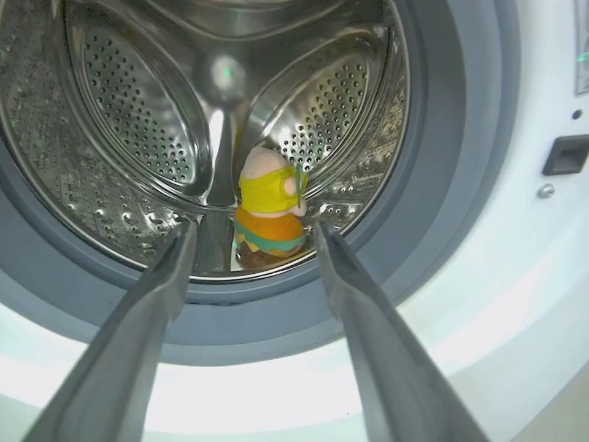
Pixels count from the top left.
For this image, determine the depth of the surface at (542, 147). (Unit: metres)
0.17 m.
How much distance separates the camera from the surface at (84, 242) (metres)?
0.27 m.
Please report the distance between the lens and the washing machine at (483, 246). (Unit: metres)
0.21 m.
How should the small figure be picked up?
Grip it gently around its middle and lift it straight out through the opening without squeezing hard.
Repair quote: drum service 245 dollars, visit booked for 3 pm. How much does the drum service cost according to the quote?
245 dollars
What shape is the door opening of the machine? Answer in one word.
Round
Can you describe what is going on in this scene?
A gripper with two blurry grey fingers is pointed into the open front of a white washing machine. Inside the shiny metal drum sits a small colourful figure, with nothing else in there that can be clearly seen.
Along the viewing direction, how far away is the surface at (57, 325) (metres)?
0.21 m.
